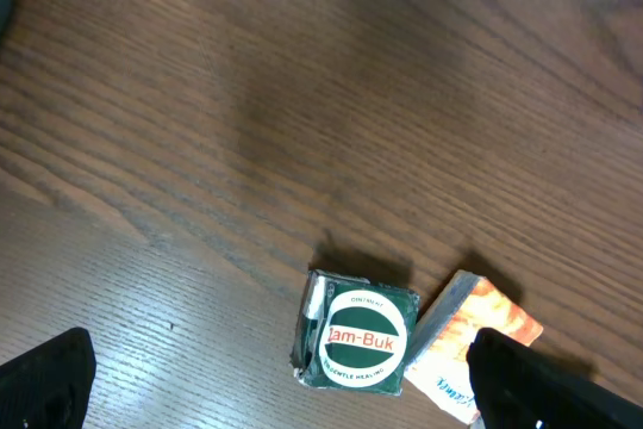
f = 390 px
- left/right shift for the green Zam-Buk box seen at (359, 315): 1.8 in right
- fingertip advance needed to reach the green Zam-Buk box: 3.8 in
